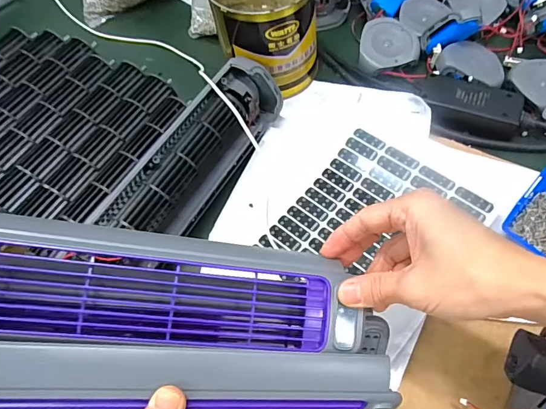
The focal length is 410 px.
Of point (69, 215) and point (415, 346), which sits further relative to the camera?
point (69, 215)

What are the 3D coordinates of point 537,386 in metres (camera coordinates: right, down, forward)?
(0.162, 0.111, 0.235)

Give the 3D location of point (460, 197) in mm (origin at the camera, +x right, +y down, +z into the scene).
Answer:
(190, -7, 402)

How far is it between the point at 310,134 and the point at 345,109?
0.057m

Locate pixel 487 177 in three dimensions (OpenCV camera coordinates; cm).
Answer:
(22.6, -2.8, 41.6)

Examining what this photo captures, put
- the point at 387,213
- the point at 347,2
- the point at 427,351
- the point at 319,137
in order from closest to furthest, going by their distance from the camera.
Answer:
the point at 387,213 < the point at 427,351 < the point at 319,137 < the point at 347,2

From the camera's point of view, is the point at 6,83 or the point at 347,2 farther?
the point at 347,2

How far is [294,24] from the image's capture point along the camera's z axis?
445 millimetres

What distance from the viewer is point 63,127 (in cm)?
47.9

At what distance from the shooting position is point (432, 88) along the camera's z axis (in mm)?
468

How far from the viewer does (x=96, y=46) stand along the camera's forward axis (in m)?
0.555

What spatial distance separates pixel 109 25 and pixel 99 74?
138 mm

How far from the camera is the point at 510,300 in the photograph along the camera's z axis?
0.672 ft

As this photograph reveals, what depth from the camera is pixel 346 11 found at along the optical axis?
0.574m

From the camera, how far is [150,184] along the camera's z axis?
407 mm

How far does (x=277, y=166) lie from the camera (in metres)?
0.470

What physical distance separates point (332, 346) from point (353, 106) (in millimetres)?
318

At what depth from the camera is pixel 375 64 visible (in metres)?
0.507

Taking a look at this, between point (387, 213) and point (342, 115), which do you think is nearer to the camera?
point (387, 213)

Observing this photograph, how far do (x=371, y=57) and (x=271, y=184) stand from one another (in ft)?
0.683

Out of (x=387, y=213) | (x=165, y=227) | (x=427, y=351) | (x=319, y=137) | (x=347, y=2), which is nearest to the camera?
(x=387, y=213)

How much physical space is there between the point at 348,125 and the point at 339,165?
5.6cm

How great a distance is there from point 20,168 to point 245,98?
246 mm
